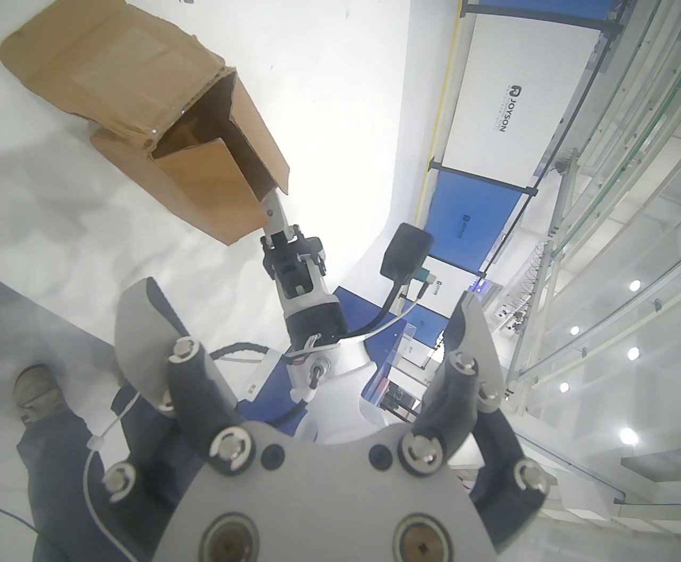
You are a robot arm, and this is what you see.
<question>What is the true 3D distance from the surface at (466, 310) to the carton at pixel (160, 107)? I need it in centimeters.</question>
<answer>18 centimeters</answer>
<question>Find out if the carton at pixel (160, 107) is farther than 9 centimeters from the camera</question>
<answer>Yep</answer>
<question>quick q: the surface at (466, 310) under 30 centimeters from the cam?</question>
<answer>Yep</answer>
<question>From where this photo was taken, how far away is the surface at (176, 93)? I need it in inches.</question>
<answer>5 inches</answer>
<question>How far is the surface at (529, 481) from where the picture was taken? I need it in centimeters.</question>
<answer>6 centimeters</answer>
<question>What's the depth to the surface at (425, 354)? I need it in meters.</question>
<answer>5.39 meters</answer>
